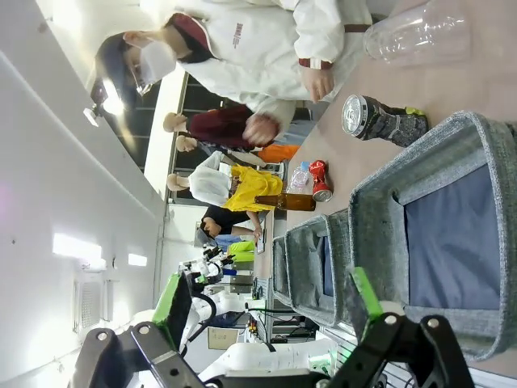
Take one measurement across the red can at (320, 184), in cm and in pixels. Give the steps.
Physical span ~ 12.0 cm
Opposite edges: (318, 160), (323, 202)
Span in pixels = sqrt((323 - 318)**2 + (202 - 160)**2) = 42 px
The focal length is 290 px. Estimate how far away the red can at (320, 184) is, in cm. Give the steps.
Distance = focal length * physical span / span in pixels = 290 * 12.0 / 42 = 82.9 cm
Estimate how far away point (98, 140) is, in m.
2.85
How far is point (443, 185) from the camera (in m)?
0.33
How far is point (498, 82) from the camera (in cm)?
23.5
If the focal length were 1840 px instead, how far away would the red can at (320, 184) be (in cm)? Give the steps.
Distance = focal length * physical span / span in pixels = 1840 * 12.0 / 42 = 525.7 cm
